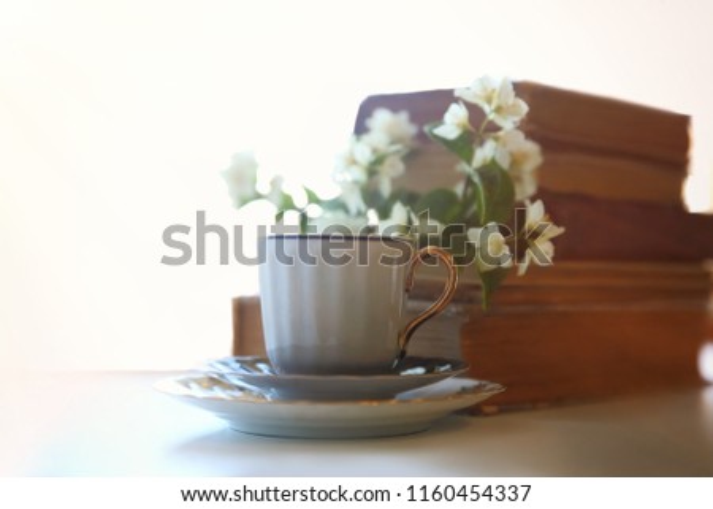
[request] Check which is bigger: the porcelain dish at x=327, y=413 or the gold cup handle at x=438, y=302. Answer in a sentence.
[reply] The porcelain dish is bigger in reality.
[request] Length of the white jasmine flower at x=537, y=237 (longest side) (centimeters)? Tell me briefly.
[reply] Roughly 3.3 centimetres.
[request] What is the true length of the white teacup at x=341, y=300, not its size in pixels (centimeters)? Answer in a sentence.
[reply] I'd guess 9.3 centimetres.
[request] Give me the depth of the white teacup at x=341, y=300. In centimeters, please. Tell me briefly.
[reply] About 57.0 centimetres from the camera.
